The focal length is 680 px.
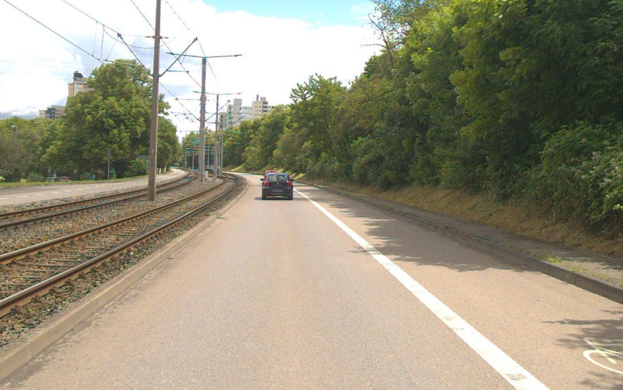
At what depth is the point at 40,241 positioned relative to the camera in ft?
48.1

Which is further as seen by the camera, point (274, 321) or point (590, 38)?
point (590, 38)

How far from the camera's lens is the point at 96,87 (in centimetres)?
7856

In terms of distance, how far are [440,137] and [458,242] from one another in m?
14.6

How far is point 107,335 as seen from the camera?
249 inches

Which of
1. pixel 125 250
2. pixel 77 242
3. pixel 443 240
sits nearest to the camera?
pixel 125 250

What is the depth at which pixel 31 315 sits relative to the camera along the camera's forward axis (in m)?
7.26

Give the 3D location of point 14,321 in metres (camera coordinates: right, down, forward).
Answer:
(-3.23, 1.31, 7.41)

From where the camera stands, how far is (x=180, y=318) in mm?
7124

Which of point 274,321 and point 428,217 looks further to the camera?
point 428,217

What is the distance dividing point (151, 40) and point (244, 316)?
25746 mm

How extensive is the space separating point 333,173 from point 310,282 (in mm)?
55079

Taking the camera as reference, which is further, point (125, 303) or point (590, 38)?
point (590, 38)

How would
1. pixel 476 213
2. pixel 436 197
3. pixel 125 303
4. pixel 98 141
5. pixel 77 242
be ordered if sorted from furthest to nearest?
pixel 98 141, pixel 436 197, pixel 476 213, pixel 77 242, pixel 125 303

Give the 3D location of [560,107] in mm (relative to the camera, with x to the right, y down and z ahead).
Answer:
(7174, -2388, 19522)

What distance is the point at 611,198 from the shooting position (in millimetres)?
12358

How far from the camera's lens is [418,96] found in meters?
31.3

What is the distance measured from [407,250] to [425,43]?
19.6 m

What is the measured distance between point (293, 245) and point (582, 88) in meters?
7.34

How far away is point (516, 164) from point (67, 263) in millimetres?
13245

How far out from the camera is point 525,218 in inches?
703

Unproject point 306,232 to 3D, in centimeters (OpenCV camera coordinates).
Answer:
(-13, 93, 1789)

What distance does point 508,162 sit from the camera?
67.7 ft
